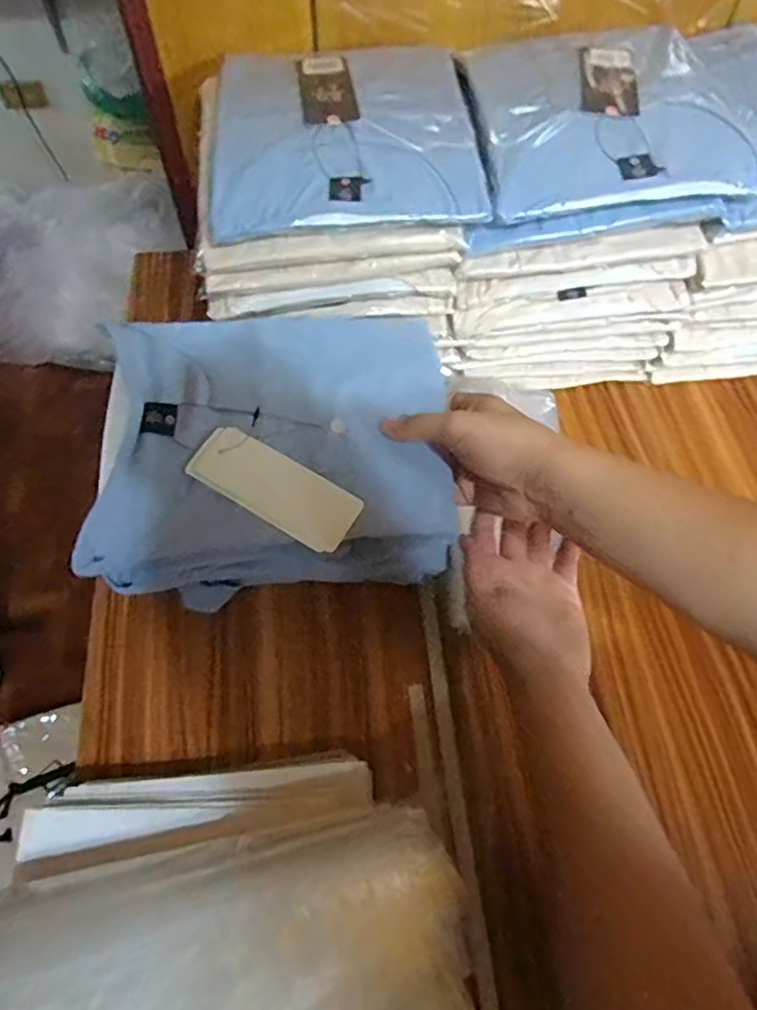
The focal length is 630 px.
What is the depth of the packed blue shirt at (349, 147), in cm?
52.6
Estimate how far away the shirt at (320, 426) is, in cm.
49.4
